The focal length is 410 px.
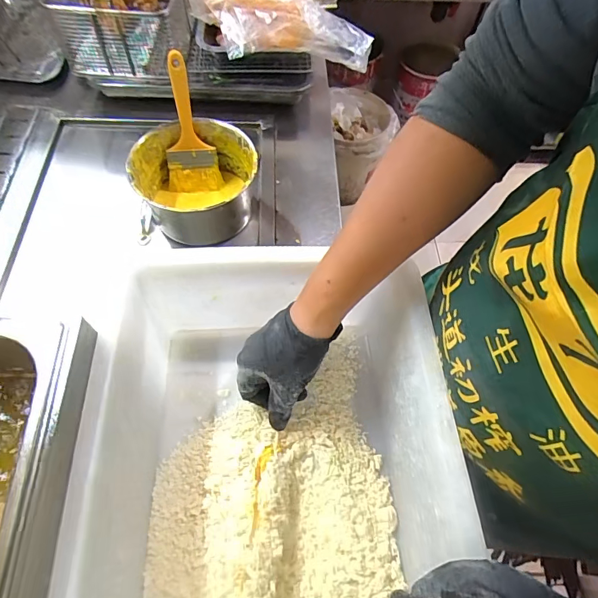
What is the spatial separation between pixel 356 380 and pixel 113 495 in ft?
0.959

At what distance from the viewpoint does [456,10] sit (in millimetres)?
2067

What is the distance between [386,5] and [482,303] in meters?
1.989

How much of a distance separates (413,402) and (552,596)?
0.173 metres

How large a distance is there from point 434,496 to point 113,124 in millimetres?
813

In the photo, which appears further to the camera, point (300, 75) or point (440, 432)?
point (300, 75)

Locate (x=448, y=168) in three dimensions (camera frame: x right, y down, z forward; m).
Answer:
(0.127, -0.111, 0.349)

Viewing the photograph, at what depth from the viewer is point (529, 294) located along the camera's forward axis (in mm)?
229

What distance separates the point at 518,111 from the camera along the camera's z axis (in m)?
0.321

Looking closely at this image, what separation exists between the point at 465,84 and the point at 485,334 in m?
0.195

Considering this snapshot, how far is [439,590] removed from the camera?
290mm

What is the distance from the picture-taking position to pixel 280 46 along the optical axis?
75.0cm

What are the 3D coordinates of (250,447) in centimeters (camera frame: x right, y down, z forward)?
(-5.5, 16.8, 46.6)

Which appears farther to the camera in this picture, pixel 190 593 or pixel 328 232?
pixel 328 232

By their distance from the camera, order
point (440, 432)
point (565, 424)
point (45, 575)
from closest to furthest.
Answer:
1. point (565, 424)
2. point (45, 575)
3. point (440, 432)

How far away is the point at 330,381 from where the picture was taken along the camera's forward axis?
1.692 ft

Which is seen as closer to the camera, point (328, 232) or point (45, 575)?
point (45, 575)

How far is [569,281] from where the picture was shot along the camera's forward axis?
0.621 ft

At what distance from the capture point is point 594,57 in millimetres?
247

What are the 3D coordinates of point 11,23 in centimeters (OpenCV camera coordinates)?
(-52.4, -50.2, 75.0)

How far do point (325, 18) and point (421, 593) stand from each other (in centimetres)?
79.6

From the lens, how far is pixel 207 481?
0.448 metres

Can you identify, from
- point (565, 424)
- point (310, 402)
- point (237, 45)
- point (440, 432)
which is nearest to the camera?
point (565, 424)
